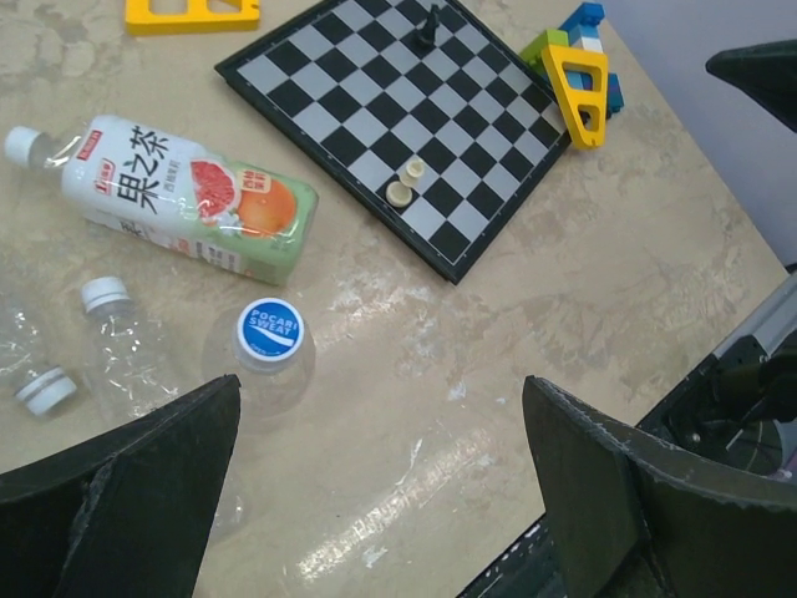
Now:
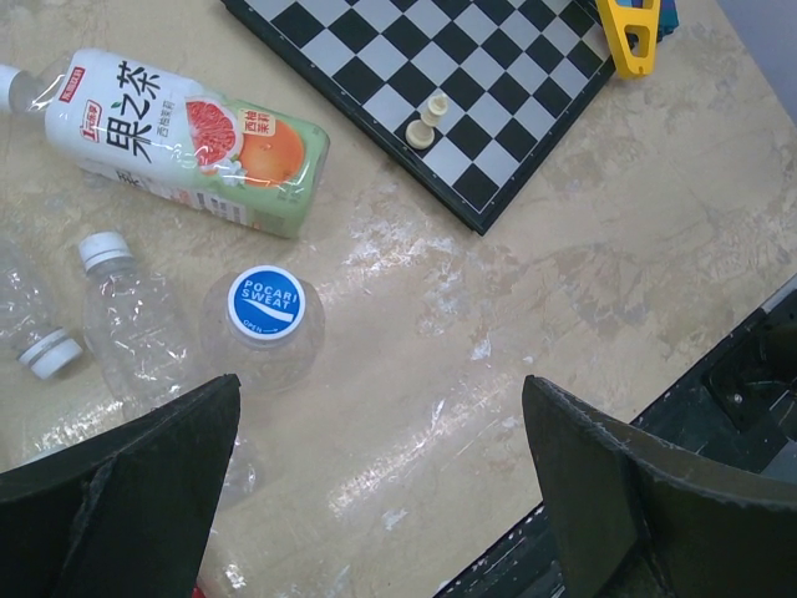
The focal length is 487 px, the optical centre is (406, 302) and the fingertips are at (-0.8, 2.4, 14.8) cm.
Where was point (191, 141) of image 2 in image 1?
[194, 195]
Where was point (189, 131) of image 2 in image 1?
[193, 187]
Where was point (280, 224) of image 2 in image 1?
[271, 272]
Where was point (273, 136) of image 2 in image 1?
[268, 193]
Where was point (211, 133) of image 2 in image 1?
[212, 189]
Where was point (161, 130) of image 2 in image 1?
[167, 185]
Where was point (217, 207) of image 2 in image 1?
[213, 255]
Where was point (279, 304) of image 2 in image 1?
[282, 331]
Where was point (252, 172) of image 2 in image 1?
[248, 224]
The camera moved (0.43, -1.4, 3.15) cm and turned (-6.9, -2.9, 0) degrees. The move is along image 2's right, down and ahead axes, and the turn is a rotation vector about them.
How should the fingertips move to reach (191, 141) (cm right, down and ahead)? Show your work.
Match in image 1: (194, 195)
Lens distortion: small
Corrected for the turn = (194, 195) rotated by (6.9, 2.9, 0) degrees = (216, 134)
Disparity in x = 216 - 191 = 25 px
Pixels from centre = 216 - 406 = -190 px
Depth = (focal length × move right - pixels from centre × move ahead) / disparity = (487 × 0.43 - (-190) × 3.15) / 25 = (209.41 - (-598.5)) / 25 = 807.91 / 25 = 32.3 cm
Right of the camera ≈ -14.4 cm
Down from the camera ≈ -10.8 cm
From the fingertips = (right, down, depth) - fingertips = (-14.4, -10.8, 32.3) - (-0.8, 2.4, 14.8) = (-13.6, -13.2, 17.5) cm
Between the fingers? no
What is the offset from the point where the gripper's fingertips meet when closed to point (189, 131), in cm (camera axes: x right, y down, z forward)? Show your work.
Match in image 1: (193, 187)
Lens distortion: small
Corrected for the turn = (193, 187) rotated by (6.9, 2.9, 0) degrees = (215, 126)
Disparity in x = 215 - 189 = 26 px
Pixels from centre = 215 - 406 = -191 px
Depth = (focal length × move right - pixels from centre × move ahead) / disparity = (487 × 0.43 - (-191) × 3.15) / 26 = (209.41 - (-601.65)) / 26 = 811.06 / 26 = 31.2 cm
Right of the camera ≈ -14.0 cm
Down from the camera ≈ -11.1 cm
From the fingertips = (right, down, depth) - fingertips = (-14.0, -11.1, 31.2) - (-0.8, 2.4, 14.8) = (-13.2, -13.5, 16.4) cm
Between the fingers? no
